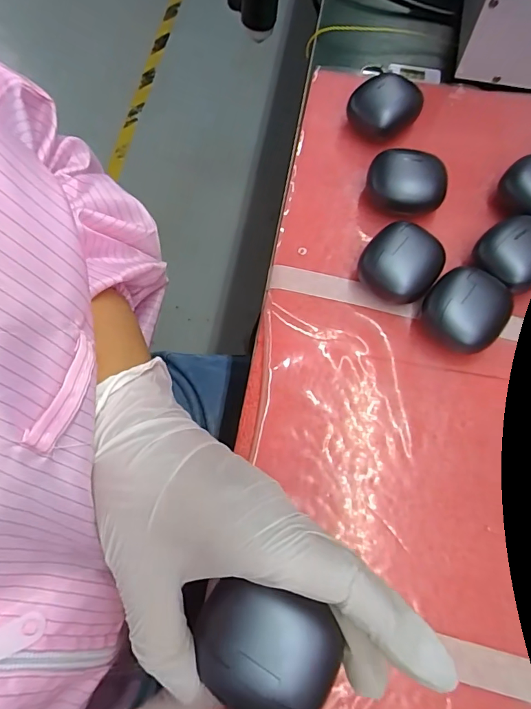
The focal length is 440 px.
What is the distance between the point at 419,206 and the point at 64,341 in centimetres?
26.7

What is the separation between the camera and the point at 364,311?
30.7cm

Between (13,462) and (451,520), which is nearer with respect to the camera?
(13,462)

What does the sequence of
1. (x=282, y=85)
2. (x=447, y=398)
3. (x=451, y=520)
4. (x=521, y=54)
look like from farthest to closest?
(x=282, y=85)
(x=521, y=54)
(x=447, y=398)
(x=451, y=520)

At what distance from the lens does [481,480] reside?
265 mm

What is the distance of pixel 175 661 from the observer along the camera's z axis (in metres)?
0.161

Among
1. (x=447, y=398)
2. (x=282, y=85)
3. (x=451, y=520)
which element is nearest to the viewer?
(x=451, y=520)

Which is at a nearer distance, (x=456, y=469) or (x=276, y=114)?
(x=456, y=469)

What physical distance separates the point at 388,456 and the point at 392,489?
20mm

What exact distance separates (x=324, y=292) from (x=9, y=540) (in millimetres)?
234

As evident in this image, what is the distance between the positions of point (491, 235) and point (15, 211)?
28.6 centimetres

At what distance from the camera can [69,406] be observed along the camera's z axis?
0.161 meters

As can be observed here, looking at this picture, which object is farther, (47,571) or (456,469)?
(456,469)

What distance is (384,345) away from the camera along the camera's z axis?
29.5 cm

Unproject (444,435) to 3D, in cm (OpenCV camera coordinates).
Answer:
(11.3, 5.1, 27.6)

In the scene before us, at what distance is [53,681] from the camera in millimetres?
170

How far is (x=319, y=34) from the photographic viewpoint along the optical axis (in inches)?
16.45

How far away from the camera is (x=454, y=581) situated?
0.246m

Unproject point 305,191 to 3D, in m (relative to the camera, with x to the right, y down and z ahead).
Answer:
(0.031, -0.130, 0.346)

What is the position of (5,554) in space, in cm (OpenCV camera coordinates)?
(-9.4, 7.3, 15.8)

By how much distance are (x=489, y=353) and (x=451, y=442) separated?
0.069 meters

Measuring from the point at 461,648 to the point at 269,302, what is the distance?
0.765ft

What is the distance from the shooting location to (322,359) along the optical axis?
0.961 ft
